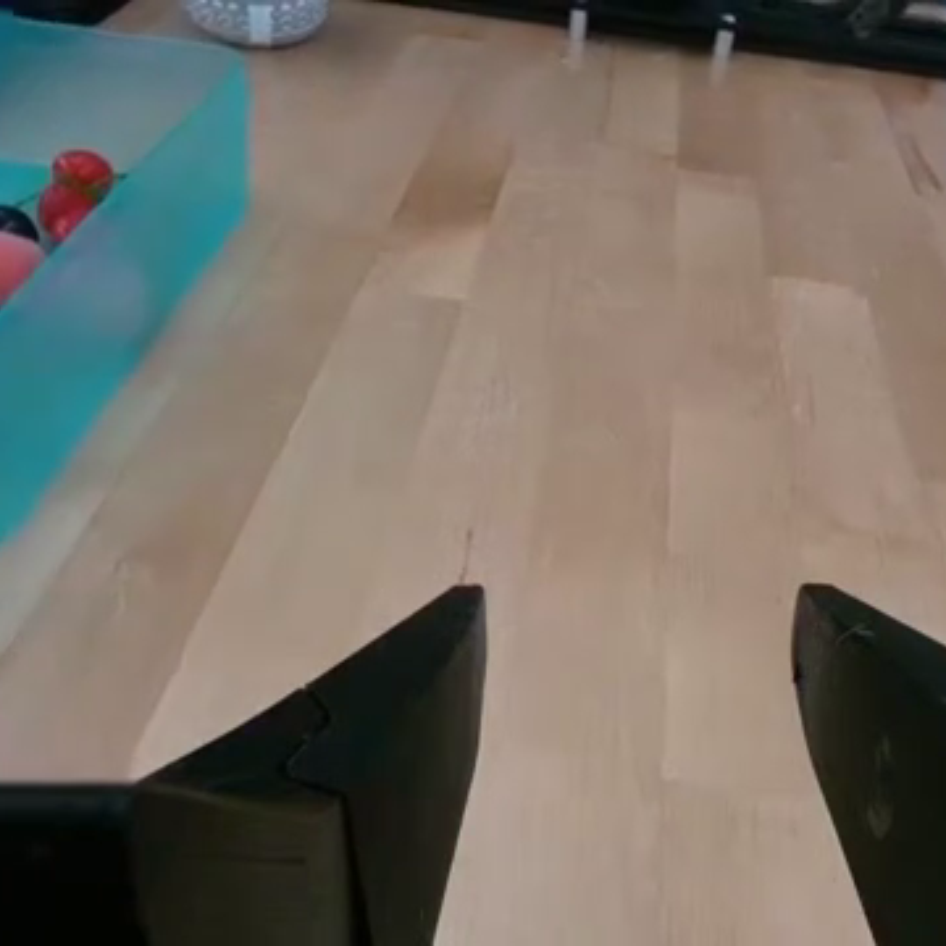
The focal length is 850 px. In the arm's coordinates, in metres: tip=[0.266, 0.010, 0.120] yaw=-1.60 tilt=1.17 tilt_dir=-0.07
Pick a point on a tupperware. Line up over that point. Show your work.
Tupperware: at (74, 369)
Going straight down, the gripper lands: below the picture
Offset right in the picture: about -0.169 m
Offset up in the picture: about 0.166 m
Picture right, in the arm's axes = (cos(yaw), sin(yaw)) = (cos(-1.60), sin(-1.60)) = (-0.029, -1.000)
Picture up, in the arm's axes = (-sin(yaw), cos(yaw)) = (1.000, -0.029)
Move = offset right * picture right + offset up * picture up = -0.169 * (-0.029, -1.000) + 0.166 * (1.000, -0.029) = (0.171, 0.164) m
Target = tip + move = (0.266, 0.010) + (0.171, 0.164) = (0.437, 0.174) m
Length of the move = sqrt(0.171^2 + 0.164^2) = 0.237 m
Lined up already (within 0.02 m)? 0.237 >= 0.02, so no
